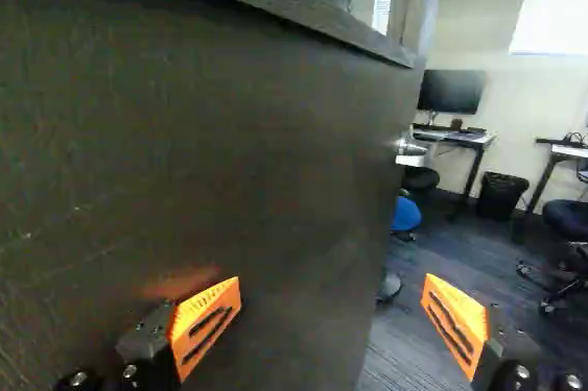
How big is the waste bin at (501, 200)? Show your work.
Real span: about 42.7 cm
Edge pixels: (497, 219), (507, 175)
Span in pixels = sqrt((507 - 497)^2 + (219 - 175)^2) = 45 px
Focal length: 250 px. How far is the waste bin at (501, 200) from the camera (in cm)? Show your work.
Distance = focal length * real span / span in pixels = 250 * 42.7 / 45 = 237.2 cm
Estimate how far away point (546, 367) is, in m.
1.139
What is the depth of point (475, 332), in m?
0.123
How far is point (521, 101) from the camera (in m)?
2.198
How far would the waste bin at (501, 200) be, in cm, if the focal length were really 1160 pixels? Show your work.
Distance = focal length * real span / span in pixels = 1160 * 42.7 / 45 = 1100.7 cm
